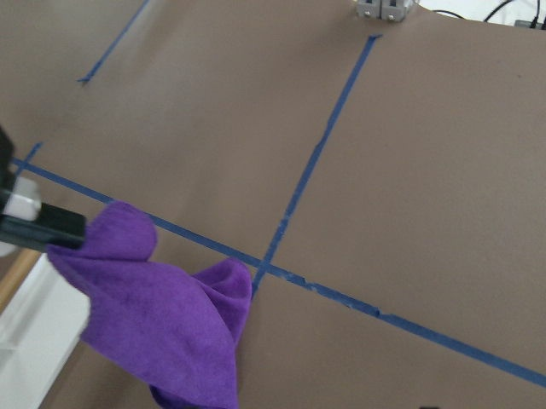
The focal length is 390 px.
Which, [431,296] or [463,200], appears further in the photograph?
[463,200]

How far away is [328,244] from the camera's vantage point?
427mm

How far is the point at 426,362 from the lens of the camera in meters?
0.36

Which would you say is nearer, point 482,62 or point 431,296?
point 431,296

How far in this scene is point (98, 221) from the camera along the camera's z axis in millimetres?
237

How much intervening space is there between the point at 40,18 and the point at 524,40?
2.594 feet

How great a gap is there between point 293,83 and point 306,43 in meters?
0.07

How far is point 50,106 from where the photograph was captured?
2.021ft

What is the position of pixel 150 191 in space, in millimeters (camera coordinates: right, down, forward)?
(-159, -15, 507)

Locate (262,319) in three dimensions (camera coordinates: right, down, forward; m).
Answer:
(-0.012, 0.121, 0.408)

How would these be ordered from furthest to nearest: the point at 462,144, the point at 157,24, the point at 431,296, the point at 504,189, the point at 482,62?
the point at 157,24, the point at 482,62, the point at 462,144, the point at 504,189, the point at 431,296

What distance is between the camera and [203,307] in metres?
0.30

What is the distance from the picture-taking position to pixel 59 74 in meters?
0.64

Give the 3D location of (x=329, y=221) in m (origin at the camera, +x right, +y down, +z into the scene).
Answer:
(0.062, 0.021, 0.438)

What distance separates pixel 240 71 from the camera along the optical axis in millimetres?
562

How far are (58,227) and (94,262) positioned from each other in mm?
28

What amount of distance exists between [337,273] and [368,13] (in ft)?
1.19

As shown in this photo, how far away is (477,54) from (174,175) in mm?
410

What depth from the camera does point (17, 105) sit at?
0.63 metres

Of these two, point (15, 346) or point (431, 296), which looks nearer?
point (431, 296)

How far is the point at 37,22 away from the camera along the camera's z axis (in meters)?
0.72

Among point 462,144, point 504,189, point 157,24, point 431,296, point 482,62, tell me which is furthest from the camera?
point 157,24

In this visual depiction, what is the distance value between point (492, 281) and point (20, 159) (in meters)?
0.63
